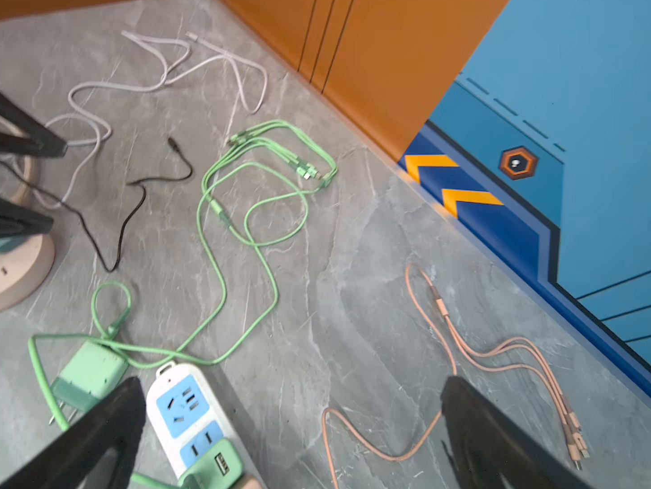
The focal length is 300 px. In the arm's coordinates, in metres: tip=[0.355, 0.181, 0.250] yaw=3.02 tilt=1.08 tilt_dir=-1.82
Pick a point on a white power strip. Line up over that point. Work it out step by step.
White power strip: at (180, 405)
Going straight down, the gripper lands at: (238, 427)
Gap right in the picture: about -0.054 m
Gap up in the picture: about 0.013 m
Picture right, in the arm's axes = (cos(yaw), sin(yaw)) = (cos(3.02), sin(3.02)) = (-0.993, 0.121)
Picture up, in the arm's axes = (-sin(yaw), cos(yaw)) = (-0.121, -0.993)
Move = gap right * picture right + gap up * picture up = -0.054 * (-0.993, 0.121) + 0.013 * (-0.121, -0.993) = (0.052, -0.019) m
New position = tip + move = (0.355, 0.181) + (0.052, -0.019) = (0.407, 0.162) m
Distance to move = sqrt(0.052^2 + (-0.019)^2) = 0.055 m
Lined up already (within 0.02 m)? 0.055 >= 0.02, so no
